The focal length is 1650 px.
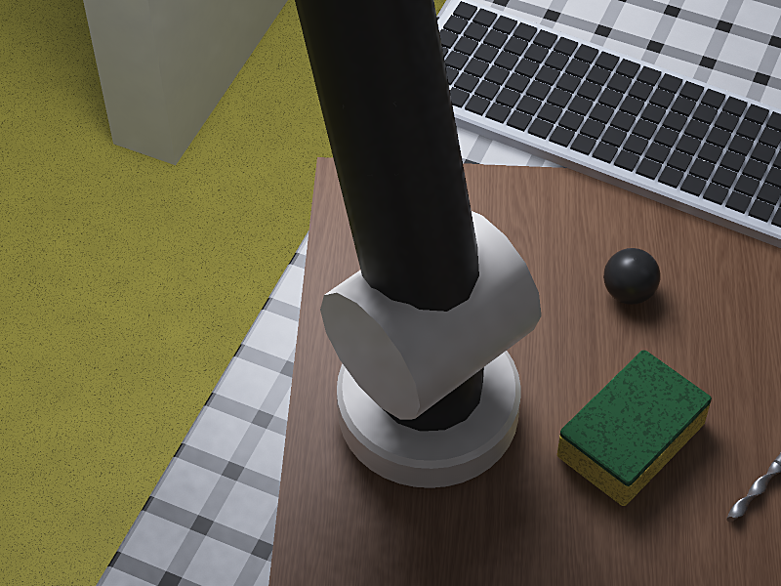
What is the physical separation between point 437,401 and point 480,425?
0.160 feet

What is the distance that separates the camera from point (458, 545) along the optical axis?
1146mm

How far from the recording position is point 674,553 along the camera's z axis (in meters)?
1.141

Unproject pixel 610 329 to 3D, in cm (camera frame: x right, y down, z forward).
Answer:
(16.7, 2.8, 125.3)

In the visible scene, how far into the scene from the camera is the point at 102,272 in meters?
2.342

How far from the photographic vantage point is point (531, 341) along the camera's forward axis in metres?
1.247

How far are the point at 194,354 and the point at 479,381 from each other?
1160 millimetres

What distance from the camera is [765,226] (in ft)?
4.245

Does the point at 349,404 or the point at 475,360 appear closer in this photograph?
the point at 475,360

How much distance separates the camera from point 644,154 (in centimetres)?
133.8

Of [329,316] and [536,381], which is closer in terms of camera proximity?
[329,316]

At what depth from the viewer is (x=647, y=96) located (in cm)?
137.2

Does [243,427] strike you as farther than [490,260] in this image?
Yes

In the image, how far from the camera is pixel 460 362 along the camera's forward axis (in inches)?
42.24

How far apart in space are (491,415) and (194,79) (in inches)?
53.47

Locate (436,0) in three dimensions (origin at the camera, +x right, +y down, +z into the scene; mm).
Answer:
(75, -471, 2663)

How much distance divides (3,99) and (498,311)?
1.636 meters
